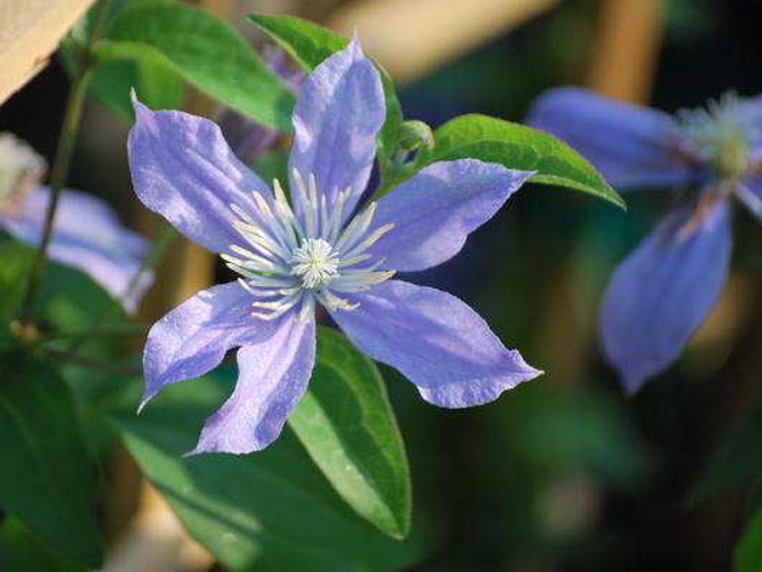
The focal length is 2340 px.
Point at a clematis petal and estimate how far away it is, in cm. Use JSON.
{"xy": [433, 343], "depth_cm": 49.5}
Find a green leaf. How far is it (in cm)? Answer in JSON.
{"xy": [23, 449], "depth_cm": 54.8}
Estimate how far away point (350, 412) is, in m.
0.513
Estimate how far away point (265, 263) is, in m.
0.511
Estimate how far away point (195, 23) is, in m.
0.540
